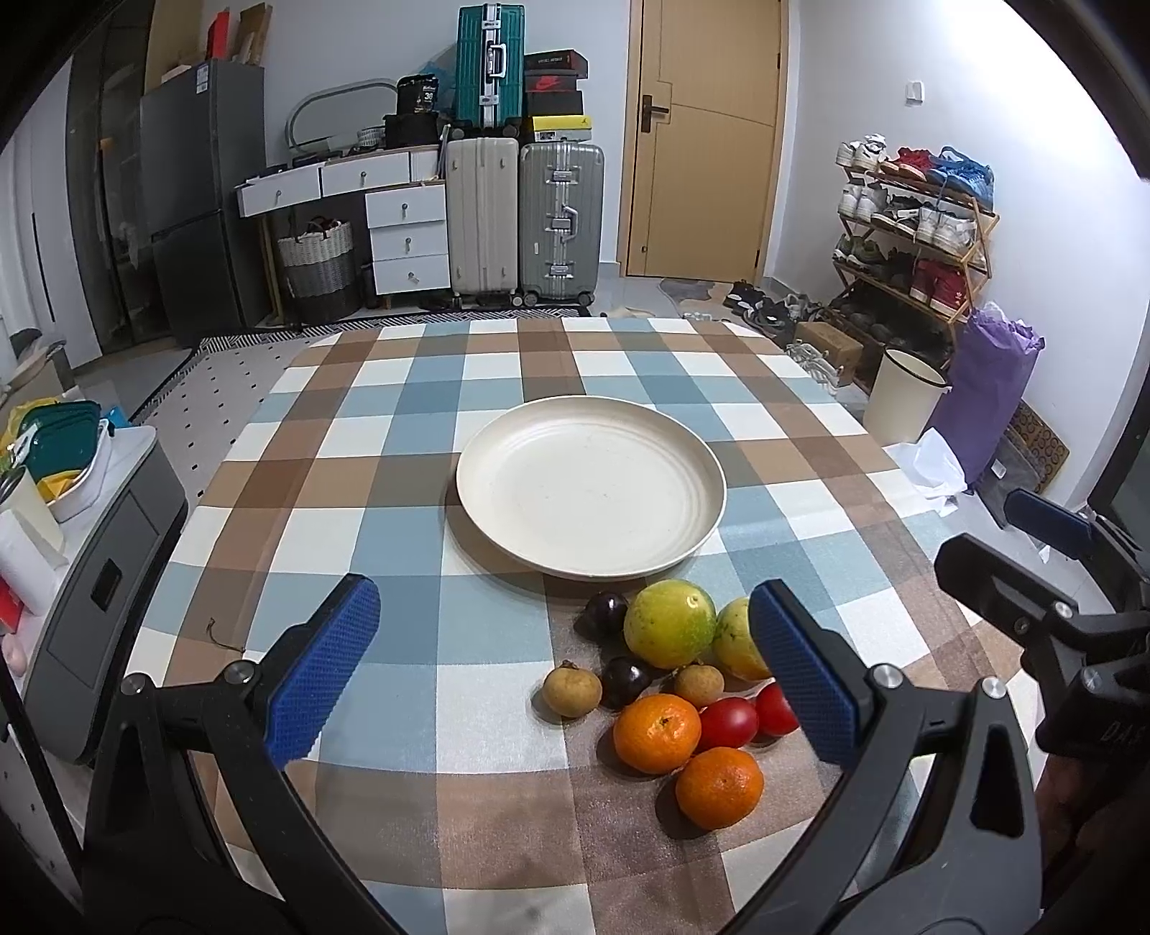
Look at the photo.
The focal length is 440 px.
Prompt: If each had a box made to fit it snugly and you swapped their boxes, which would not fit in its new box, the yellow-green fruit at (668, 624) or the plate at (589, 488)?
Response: The plate

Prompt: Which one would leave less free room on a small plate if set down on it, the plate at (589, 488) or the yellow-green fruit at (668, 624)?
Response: The plate

